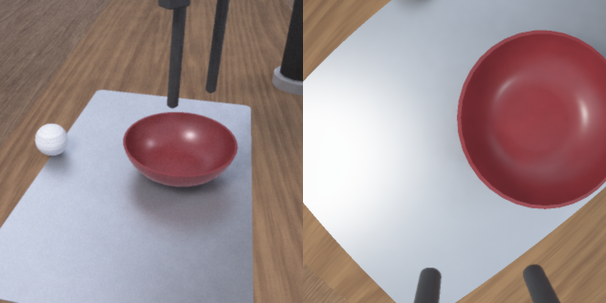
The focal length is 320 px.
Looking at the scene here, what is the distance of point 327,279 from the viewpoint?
11.86 inches

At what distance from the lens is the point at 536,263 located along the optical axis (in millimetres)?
294

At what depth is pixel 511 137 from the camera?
10.87 inches

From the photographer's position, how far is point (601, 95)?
252mm

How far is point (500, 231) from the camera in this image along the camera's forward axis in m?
0.29

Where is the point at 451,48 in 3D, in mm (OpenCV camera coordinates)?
(-3, -93, 273)

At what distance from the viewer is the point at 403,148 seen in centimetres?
28.3

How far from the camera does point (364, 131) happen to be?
0.927ft

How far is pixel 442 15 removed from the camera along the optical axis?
27.0 cm

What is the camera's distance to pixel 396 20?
0.891 feet

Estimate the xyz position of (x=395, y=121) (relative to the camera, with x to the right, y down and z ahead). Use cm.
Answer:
(-5.3, -2.7, 28.1)
